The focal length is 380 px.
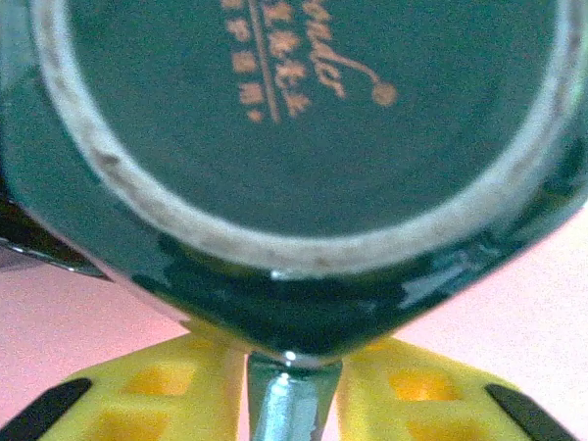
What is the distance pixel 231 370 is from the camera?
3.09 inches

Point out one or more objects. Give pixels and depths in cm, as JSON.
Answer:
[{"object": "dark green mug", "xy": [297, 136], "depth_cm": 5.3}]

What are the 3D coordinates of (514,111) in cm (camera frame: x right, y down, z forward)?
(3.0, -1.5, 5.3)

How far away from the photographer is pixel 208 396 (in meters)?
0.06

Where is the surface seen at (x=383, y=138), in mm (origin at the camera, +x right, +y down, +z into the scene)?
(12, -11, 53)

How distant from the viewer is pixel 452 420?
58 millimetres

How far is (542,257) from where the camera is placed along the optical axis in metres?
0.15

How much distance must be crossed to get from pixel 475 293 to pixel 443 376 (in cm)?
8.8

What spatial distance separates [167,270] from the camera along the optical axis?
0.161 ft

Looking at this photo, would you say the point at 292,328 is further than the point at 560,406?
No

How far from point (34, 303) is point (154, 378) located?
96mm

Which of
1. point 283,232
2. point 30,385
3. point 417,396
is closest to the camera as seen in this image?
point 283,232

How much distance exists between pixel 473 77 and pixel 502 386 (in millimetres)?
50

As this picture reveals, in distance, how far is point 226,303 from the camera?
5.0 centimetres

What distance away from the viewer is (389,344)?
7.9 centimetres

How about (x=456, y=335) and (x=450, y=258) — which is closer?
(x=450, y=258)

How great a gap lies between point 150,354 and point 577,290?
0.15 metres

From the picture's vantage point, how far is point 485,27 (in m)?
0.06
